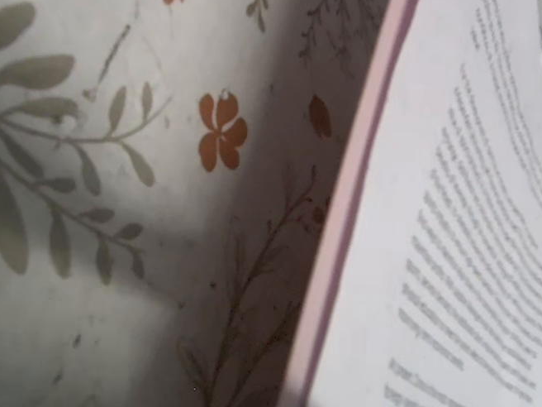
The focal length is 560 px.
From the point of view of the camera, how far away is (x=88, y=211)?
9.4cm

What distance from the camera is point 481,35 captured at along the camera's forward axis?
14.3 centimetres

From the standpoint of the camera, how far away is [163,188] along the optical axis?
108mm

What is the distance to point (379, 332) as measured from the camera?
11.5 centimetres

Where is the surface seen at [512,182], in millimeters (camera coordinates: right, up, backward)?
(78, 7, -188)

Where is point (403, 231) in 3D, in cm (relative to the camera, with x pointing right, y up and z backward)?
(2.7, -0.5, -11.9)

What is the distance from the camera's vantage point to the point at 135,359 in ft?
0.335

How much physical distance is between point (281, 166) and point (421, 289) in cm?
4.2

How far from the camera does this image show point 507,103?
0.174 meters

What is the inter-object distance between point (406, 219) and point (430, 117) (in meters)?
0.022

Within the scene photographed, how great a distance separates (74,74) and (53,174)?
0.054 ft

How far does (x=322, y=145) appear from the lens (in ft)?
0.499

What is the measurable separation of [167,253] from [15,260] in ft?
0.102

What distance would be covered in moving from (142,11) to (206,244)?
45 mm

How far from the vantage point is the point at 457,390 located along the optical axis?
0.534ft

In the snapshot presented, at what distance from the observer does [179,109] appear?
0.364 ft

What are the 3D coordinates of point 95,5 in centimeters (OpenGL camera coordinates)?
(-3.1, 3.3, -9.6)
